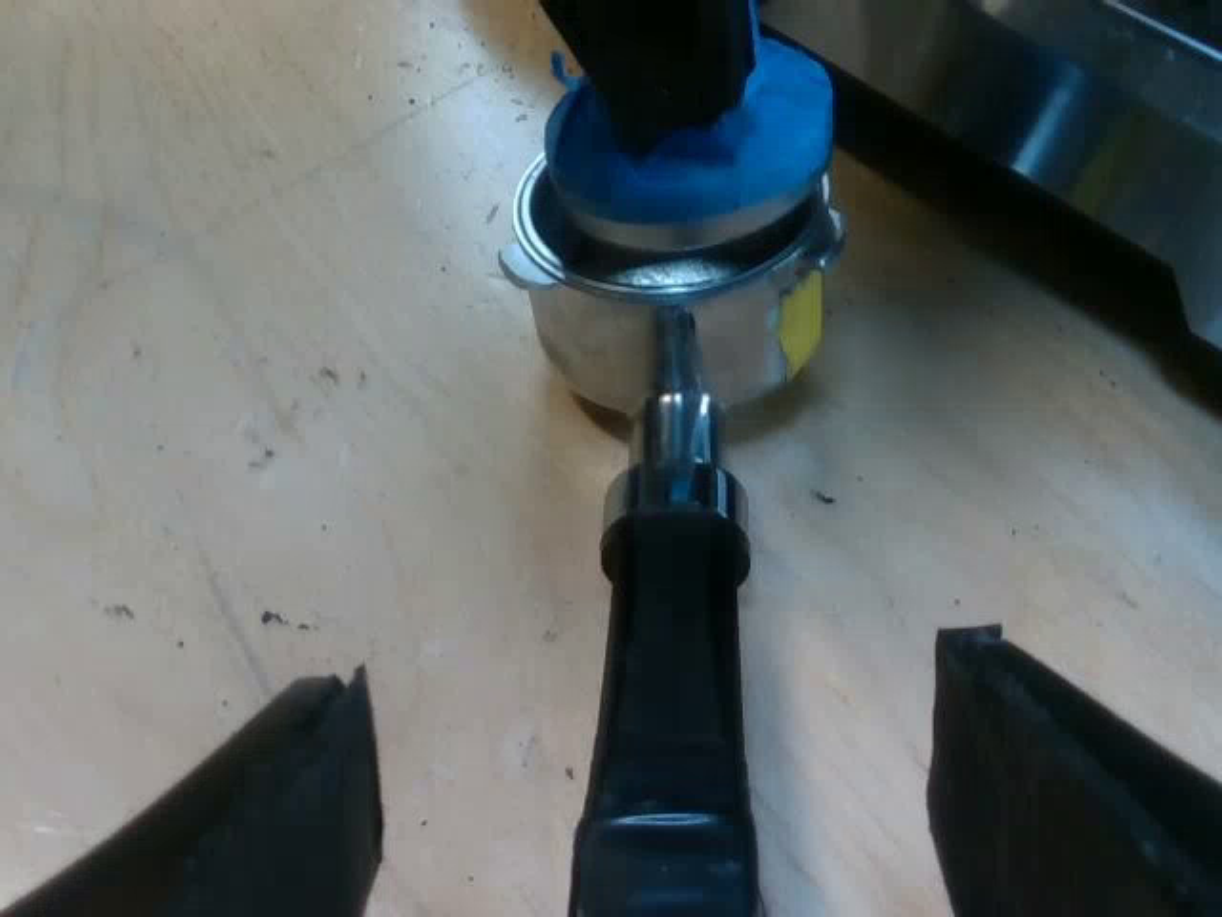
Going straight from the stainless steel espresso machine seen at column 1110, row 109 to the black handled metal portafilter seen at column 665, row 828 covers 161 mm.
